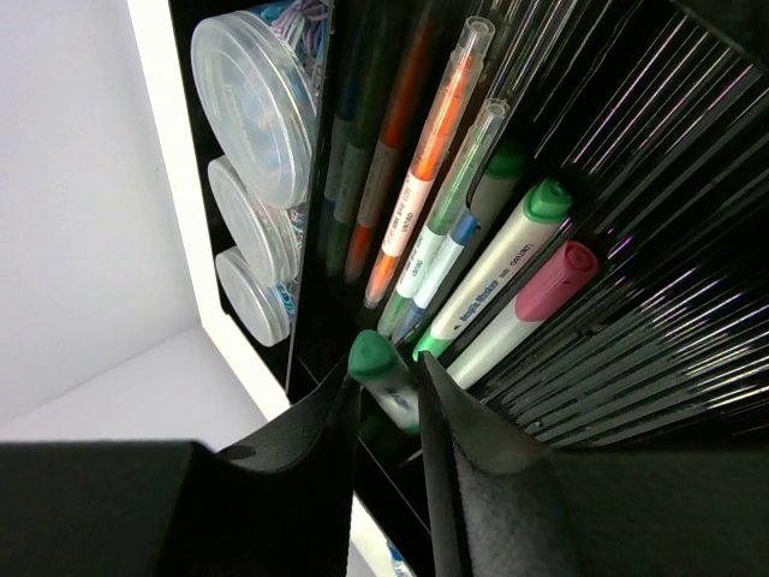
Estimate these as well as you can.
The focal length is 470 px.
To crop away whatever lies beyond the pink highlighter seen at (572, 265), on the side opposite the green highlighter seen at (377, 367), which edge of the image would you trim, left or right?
right
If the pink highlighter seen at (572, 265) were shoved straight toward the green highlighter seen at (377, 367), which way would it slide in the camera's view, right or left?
left
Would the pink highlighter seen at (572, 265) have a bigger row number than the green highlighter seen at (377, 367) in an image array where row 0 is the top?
no
